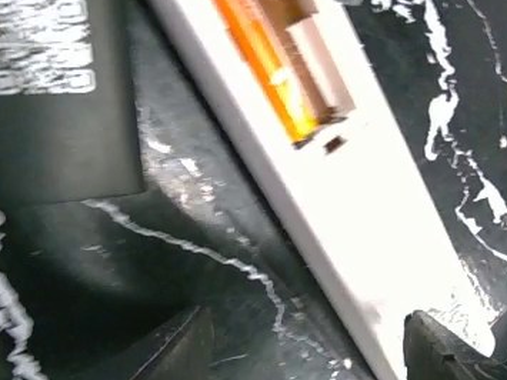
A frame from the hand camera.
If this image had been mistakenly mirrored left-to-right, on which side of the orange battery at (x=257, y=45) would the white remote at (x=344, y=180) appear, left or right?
Left

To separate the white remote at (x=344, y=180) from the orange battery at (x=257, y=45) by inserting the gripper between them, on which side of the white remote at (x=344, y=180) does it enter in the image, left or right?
Left

